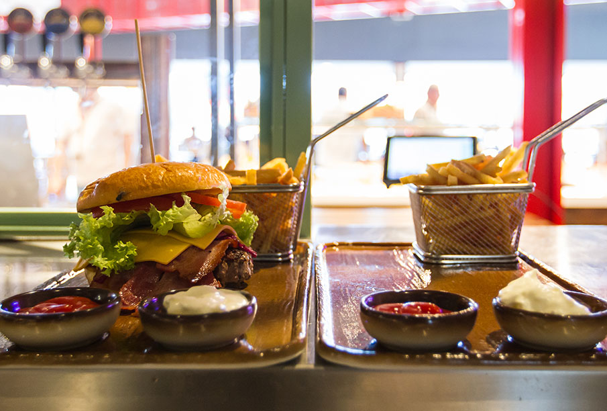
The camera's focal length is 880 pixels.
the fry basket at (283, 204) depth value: 74.8 cm
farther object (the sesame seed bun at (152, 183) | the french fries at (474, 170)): the french fries
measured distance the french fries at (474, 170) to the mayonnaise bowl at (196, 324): 31.7 cm
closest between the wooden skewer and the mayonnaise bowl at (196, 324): the mayonnaise bowl
